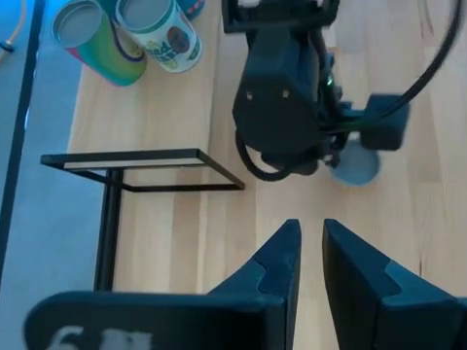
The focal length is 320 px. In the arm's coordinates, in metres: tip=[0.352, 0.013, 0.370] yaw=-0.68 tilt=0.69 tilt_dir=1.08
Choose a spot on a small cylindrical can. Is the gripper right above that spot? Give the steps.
Small cylindrical can: pixel (154, 19)
Where the gripper would land: (329, 272)
Gap right in the image: about -0.166 m
Gap up in the image: about 0.250 m
Image right, in the arm's axes = (cos(yaw), sin(yaw)) = (cos(-0.68), sin(-0.68)) = (0.778, -0.629)
Image up, in the arm's axes = (-sin(yaw), cos(yaw)) = (0.629, 0.778)
Move = gap right * image right + gap up * image up = -0.166 * (0.778, -0.629) + 0.250 * (0.629, 0.778) = (0.028, 0.299) m
Target = tip + move = (0.352, 0.013) + (0.028, 0.299) = (0.380, 0.312) m
Length of the move = sqrt(0.028^2 + 0.299^2) = 0.300 m
Lined up (within 0.02 m)? 0.300 >= 0.02, so no
